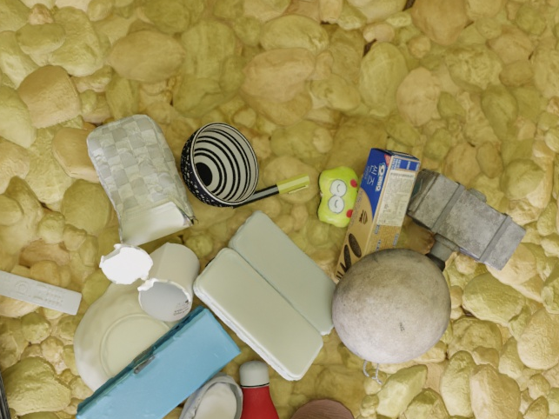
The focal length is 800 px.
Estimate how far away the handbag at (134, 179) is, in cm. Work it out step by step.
Opposite edges: (117, 120), (161, 238)
Actual size ≈ 17.7 cm
Size in pixels = √((161 − 117)² + (238 − 120)²) = 126 px
Depth = focal length × actual size / size in pixels = 800 × 17.7 / 126 = 112.4 cm
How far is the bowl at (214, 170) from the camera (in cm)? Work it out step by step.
Opposite edges: (219, 122), (219, 207)
Actual size ≈ 12.2 cm
Size in pixels = 207 − 122 = 85 px
Depth = focal length × actual size / size in pixels = 800 × 12.2 / 85 = 114.8 cm
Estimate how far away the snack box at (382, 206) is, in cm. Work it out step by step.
Opposite edges: (377, 148), (338, 280)
Actual size ≈ 20.3 cm
Size in pixels = √((377 − 338)² + (280 − 148)²) = 138 px
Depth = focal length × actual size / size in pixels = 800 × 20.3 / 138 = 117.7 cm
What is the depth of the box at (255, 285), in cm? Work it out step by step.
Opposite edges: (220, 250), (322, 346)
Actual size ≈ 20.4 cm
Size in pixels = √((322 − 220)² + (346 − 250)²) = 140 px
Depth = focal length × actual size / size in pixels = 800 × 20.4 / 140 = 116.6 cm
